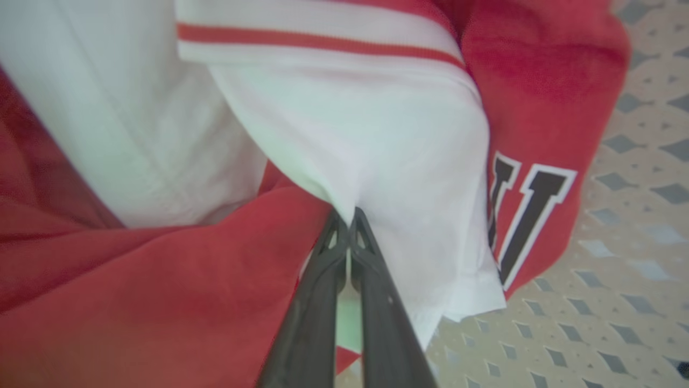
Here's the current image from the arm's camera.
Prompt: Is the spot at (x=443, y=362) less than 10 inches out from the lens? Yes or no?
Response: yes

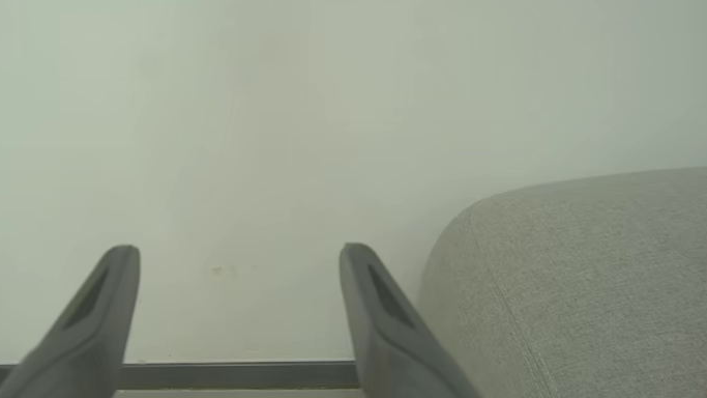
Prompt: Is the spot at (x=255, y=289) less than 16 inches out from the lens? Yes or no?
Response: no

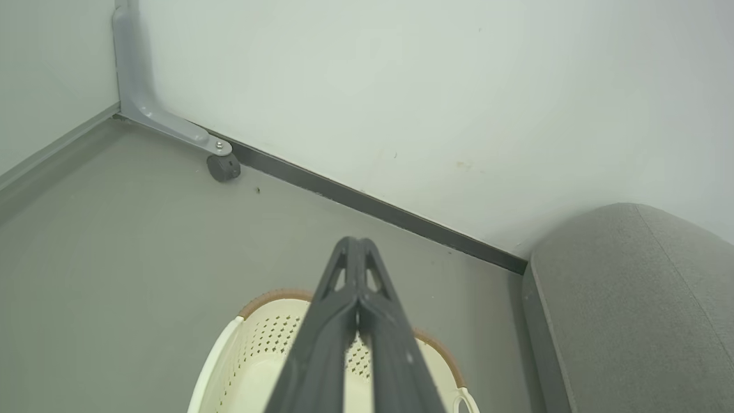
Prompt: Is the spot at (x=691, y=209) less than 50 inches out from the lens? Yes or no?
Response: yes

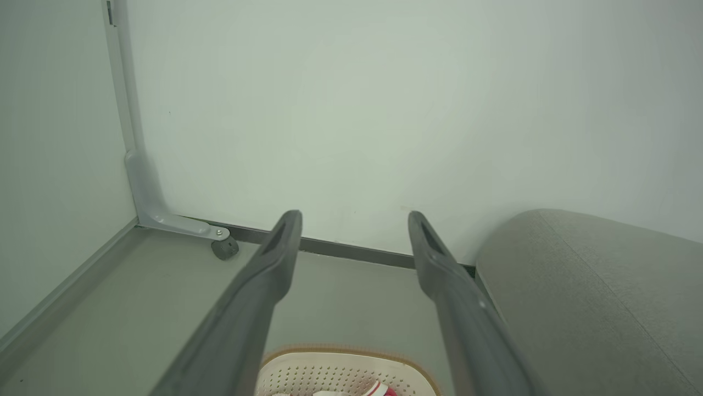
Prompt: Is the spot at (x=564, y=75) less than 10 inches out from the lens? Yes or no?
Response: no

